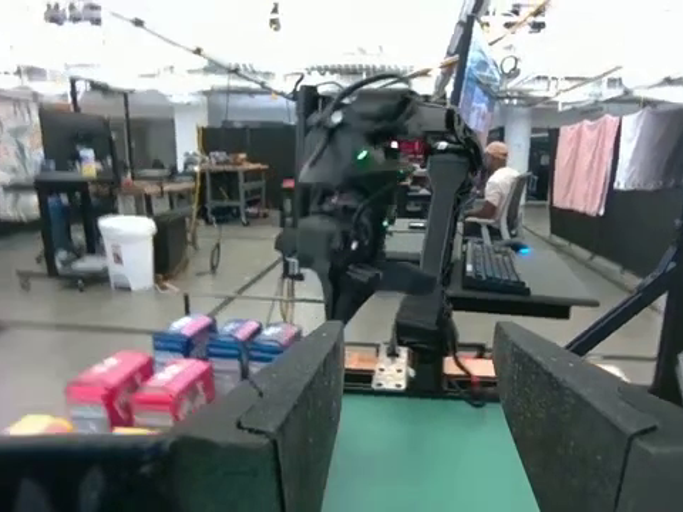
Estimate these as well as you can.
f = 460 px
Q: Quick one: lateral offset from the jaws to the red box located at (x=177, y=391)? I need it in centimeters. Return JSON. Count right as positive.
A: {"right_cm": -18.6}
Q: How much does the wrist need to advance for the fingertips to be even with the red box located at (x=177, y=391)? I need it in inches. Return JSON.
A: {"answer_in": 9.4}
